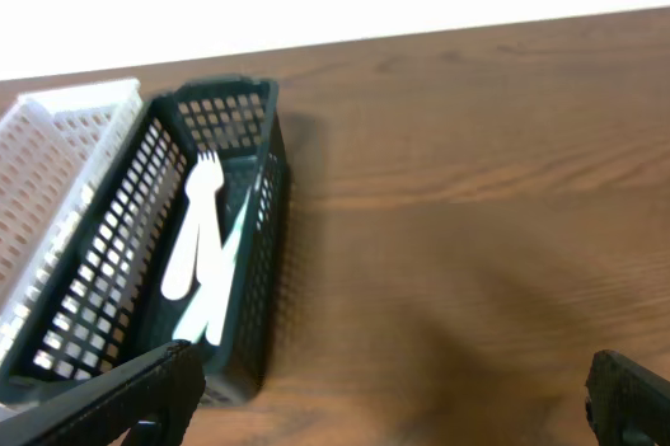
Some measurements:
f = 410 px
(1) Is the black basket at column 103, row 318 on the gripper's right or left side?
Solution: Left
(2) left or right of the gripper, the fork at column 210, row 266?
Solution: Left
